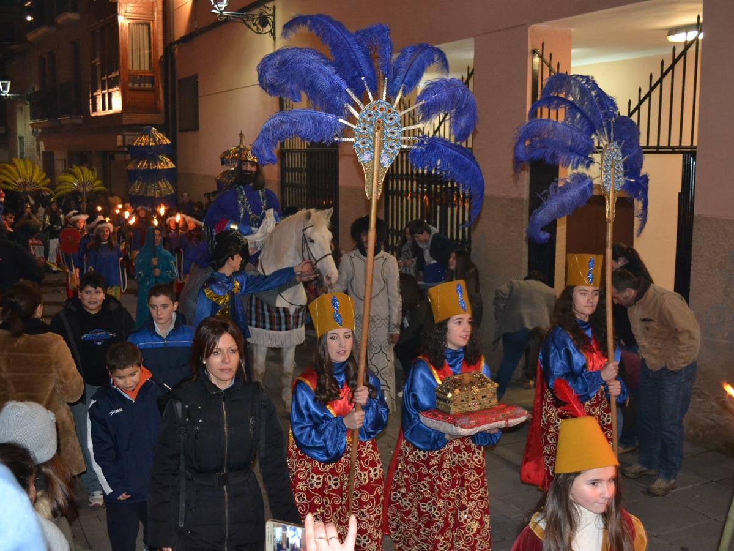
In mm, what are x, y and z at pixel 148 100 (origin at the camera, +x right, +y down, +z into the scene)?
(-6553, -5268, 25301)

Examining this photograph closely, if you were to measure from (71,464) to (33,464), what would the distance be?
3.18 meters

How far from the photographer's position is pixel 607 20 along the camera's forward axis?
359 inches

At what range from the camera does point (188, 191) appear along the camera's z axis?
2313 cm

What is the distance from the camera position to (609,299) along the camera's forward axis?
5599 mm

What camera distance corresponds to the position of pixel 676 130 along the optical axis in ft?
37.9

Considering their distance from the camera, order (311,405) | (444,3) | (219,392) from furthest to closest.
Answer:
(444,3) > (311,405) > (219,392)

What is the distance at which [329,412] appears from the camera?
4.79m

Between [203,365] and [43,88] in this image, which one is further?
[43,88]

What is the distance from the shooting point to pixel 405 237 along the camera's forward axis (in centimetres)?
1142

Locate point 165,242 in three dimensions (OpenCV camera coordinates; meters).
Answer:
(-3.88, -0.63, 16.19)

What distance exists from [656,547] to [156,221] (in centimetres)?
1238

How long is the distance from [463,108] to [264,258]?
417 cm

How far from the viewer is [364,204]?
44.2ft

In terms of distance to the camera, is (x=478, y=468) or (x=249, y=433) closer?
(x=249, y=433)

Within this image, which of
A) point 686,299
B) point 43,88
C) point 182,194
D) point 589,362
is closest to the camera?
point 589,362

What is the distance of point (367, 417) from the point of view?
4.85 metres

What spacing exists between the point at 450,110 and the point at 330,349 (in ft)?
5.70

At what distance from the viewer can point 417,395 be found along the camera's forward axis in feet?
17.1

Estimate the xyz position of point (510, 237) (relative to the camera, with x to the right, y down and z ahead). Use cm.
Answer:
(175, -47, 1016)

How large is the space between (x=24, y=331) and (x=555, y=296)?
534 cm

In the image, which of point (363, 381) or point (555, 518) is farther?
point (363, 381)

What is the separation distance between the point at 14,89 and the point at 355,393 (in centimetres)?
4446
